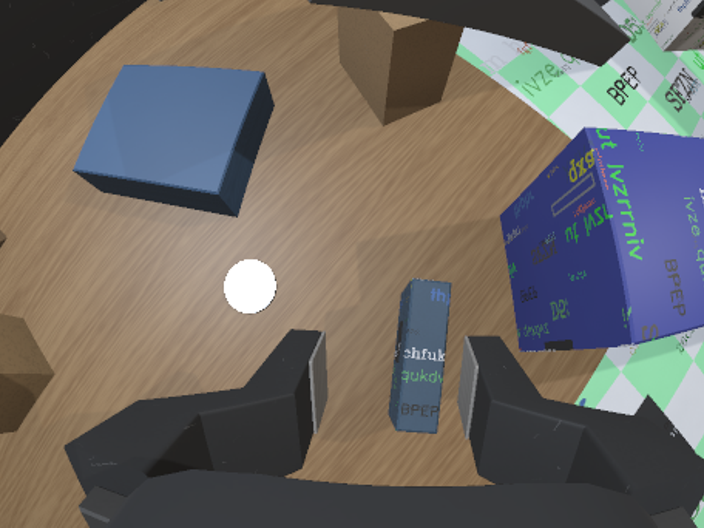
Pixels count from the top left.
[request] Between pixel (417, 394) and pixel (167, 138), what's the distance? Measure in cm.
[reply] 14.5 cm
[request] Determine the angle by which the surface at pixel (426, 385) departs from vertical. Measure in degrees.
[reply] 90 deg
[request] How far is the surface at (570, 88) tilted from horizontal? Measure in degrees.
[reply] 0 deg
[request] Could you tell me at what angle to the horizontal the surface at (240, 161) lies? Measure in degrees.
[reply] 90 deg
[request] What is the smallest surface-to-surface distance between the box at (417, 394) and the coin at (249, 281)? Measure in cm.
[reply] 5.4 cm
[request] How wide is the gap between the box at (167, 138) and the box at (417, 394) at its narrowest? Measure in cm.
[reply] 8.2 cm
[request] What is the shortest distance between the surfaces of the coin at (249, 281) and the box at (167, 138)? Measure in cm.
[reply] 2.1 cm
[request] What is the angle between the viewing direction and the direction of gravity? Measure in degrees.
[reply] 13 deg
